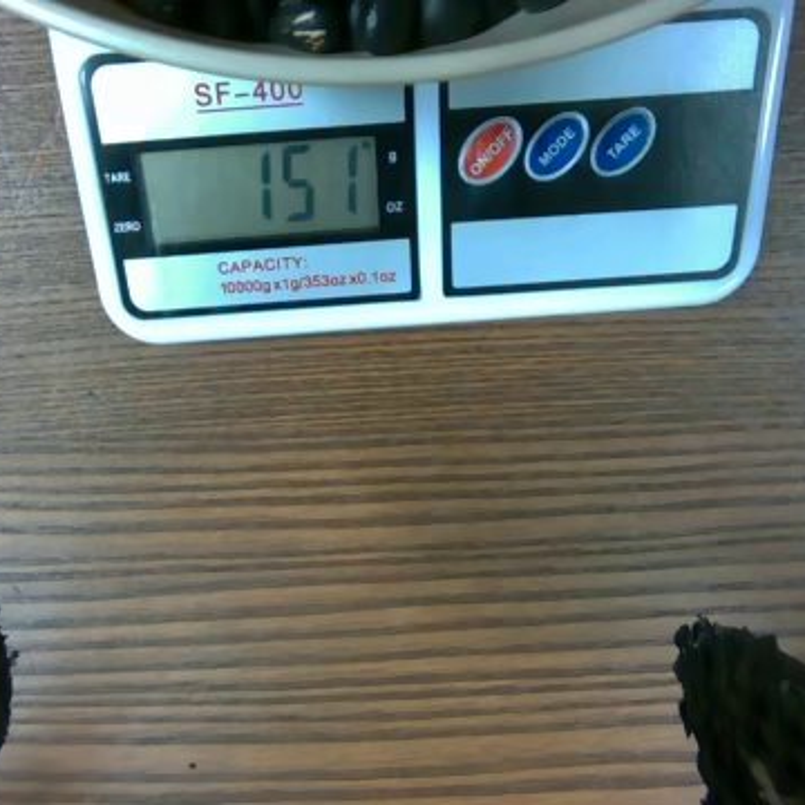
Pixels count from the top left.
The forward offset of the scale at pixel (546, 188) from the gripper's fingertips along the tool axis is 9.2 cm.
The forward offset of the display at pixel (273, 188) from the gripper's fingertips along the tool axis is 9.1 cm.
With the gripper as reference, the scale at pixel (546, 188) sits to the right.
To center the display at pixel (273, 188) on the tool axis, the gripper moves 1.9 cm to the left and 4.5 cm up.
